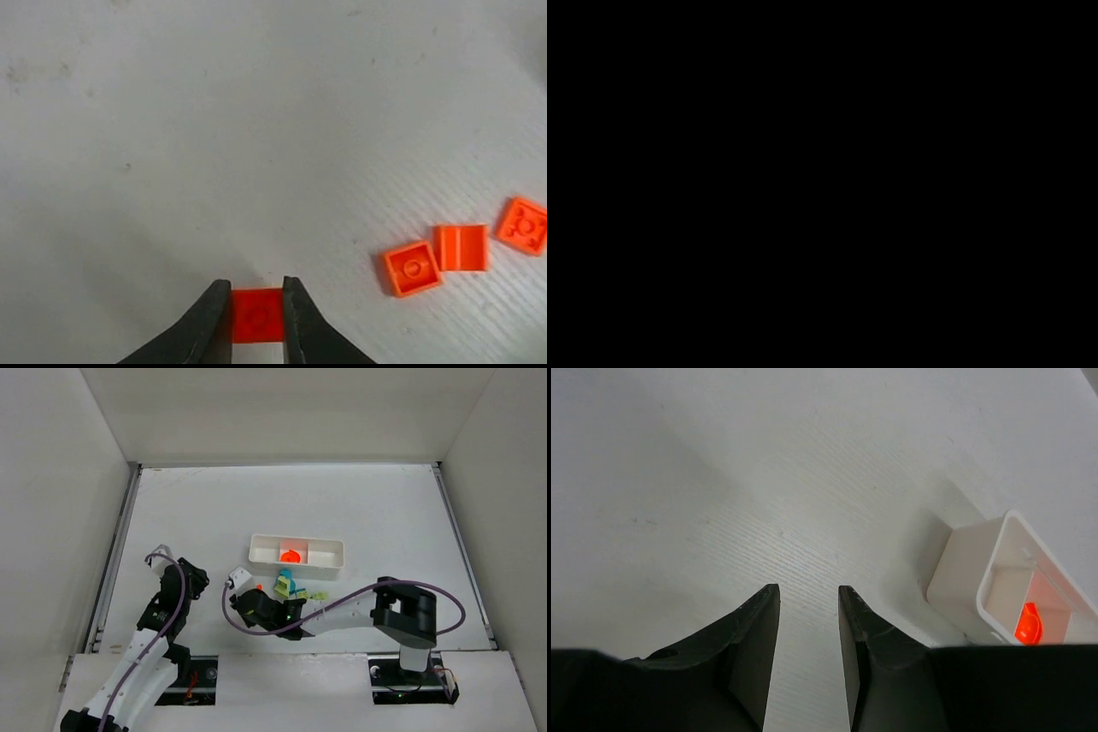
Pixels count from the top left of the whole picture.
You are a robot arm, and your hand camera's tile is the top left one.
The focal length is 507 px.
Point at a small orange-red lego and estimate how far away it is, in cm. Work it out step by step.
Location: (257, 313)
Edges: (257, 289), (257, 342)
Apparent span = 342 - 289 = 53 px
True span ~ 1.6 cm
Depth = focal length * true span / apparent span = 507 * 1.6 / 53 = 15.3 cm
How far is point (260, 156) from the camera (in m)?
0.179
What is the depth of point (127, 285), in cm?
17.8
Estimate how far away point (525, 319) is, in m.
0.173
